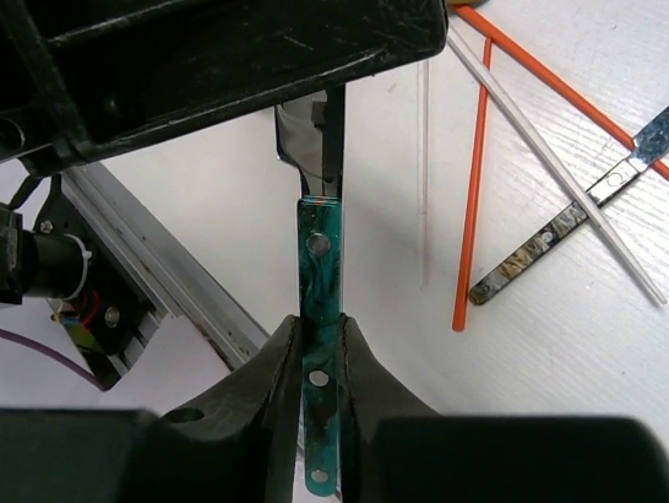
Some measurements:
Input: Let me know how far beyond the patterned-handle knife at pixel (550, 237) pixel (451, 158) sits along the viewing direction. No need to be exact.
Output: Looks like 4 centimetres.
Input: camera to the silver chopstick at pixel (558, 169) distance pls
No need to be exact.
Output: That's 27 centimetres.
Input: For this image, determine the depth of the green-handled knife at pixel (320, 261). No need to be exact.
Output: It's about 13 centimetres away.
Input: need distance the patterned-handle knife at pixel (550, 237) to pixel (81, 230)
No need to be exact.
Output: Looks like 44 centimetres.
Input: Estimate, in the real 3D scene, the distance from the silver chopstick at pixel (558, 169) to the green-handled knife at pixel (320, 261). No need to be exact.
Output: approx 20 centimetres
Input: How far is pixel (243, 352) from where the picture was taken? No need to be exact.
Output: It's 39 centimetres away.
Input: Depth to pixel (38, 329), please. No need to be exact.
Output: Pixel (38, 329) sits about 53 centimetres away.
